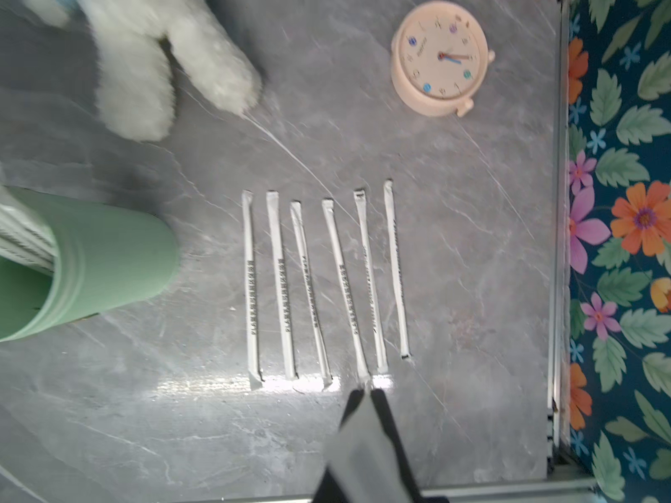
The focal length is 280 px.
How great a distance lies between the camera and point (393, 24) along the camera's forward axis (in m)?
0.384

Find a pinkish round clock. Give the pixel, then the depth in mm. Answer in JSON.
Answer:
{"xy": [438, 59], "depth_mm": 347}

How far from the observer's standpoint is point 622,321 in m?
0.359

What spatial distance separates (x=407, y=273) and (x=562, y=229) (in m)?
0.251

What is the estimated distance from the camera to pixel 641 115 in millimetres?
326

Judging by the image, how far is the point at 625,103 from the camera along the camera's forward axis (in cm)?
34.4

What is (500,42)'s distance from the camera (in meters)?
0.386

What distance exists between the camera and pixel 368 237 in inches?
15.29

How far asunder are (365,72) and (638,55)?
0.354 meters

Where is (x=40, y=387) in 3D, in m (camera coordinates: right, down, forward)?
(-0.364, 0.157, 0.388)

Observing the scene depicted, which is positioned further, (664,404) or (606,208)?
(606,208)

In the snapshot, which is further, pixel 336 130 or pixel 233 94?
pixel 336 130

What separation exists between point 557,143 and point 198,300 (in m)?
0.549

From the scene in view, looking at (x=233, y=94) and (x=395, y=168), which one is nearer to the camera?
(x=233, y=94)

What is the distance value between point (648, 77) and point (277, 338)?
567 mm

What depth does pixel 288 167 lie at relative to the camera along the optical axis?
0.386 meters

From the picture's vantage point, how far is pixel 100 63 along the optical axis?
1.069 feet

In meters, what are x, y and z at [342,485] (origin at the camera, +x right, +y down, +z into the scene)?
(0.002, 0.059, 0.078)
